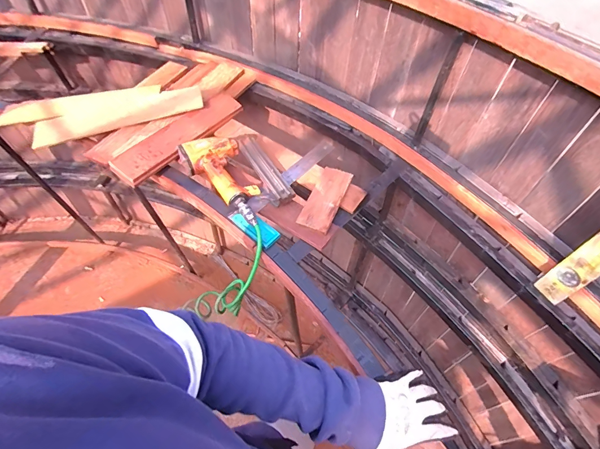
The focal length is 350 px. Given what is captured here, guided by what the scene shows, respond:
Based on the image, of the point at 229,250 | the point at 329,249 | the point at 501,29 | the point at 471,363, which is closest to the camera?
the point at 501,29

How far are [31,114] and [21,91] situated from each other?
0.671 m

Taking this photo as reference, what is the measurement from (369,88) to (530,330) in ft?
2.163

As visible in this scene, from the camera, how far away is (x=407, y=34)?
694mm

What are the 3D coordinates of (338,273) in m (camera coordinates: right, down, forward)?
(0.139, 0.175, 1.225)

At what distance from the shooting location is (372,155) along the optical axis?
0.834m

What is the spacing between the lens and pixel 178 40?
3.518ft

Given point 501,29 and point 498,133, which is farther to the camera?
point 498,133

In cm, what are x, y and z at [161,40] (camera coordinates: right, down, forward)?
(-42.3, -56.5, 109.8)

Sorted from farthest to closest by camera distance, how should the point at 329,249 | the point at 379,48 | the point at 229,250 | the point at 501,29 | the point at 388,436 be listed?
the point at 229,250 → the point at 329,249 → the point at 379,48 → the point at 501,29 → the point at 388,436

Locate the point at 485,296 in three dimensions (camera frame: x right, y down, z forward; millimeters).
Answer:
(446, 173, 802)

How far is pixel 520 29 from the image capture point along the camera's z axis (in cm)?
50.5

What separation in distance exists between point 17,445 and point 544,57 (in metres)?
0.691

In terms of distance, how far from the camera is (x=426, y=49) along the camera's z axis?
2.239ft

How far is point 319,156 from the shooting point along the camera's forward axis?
808 mm

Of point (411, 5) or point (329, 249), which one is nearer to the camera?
point (411, 5)

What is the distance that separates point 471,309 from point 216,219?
0.641 metres

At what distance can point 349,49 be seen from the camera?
80.9 cm

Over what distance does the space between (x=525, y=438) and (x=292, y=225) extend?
2.476 ft

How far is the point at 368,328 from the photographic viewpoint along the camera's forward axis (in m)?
1.145

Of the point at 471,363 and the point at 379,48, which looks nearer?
the point at 379,48

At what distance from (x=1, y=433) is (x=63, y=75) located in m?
1.465

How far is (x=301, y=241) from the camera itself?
0.688m
